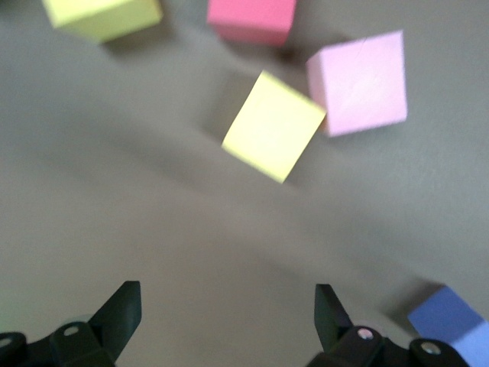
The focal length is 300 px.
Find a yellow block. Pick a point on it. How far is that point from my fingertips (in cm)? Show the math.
Where the fingertips would meet: at (228, 298), depth ≈ 16.4 cm
Yellow block: at (273, 127), depth ≈ 22.7 cm
Forward = object depth − fingertip depth = 22.7 − 16.4 = 6.3 cm
Right of the fingertips ≈ 3.0 cm
Down from the fingertips ≈ -10.8 cm
Straight-line distance = √(forward² + right² + down²) = √(6.3² + 3.0² + (-10.8)²) = 12.9 cm
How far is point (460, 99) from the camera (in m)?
0.277
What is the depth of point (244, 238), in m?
0.319
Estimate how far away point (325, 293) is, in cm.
13.6
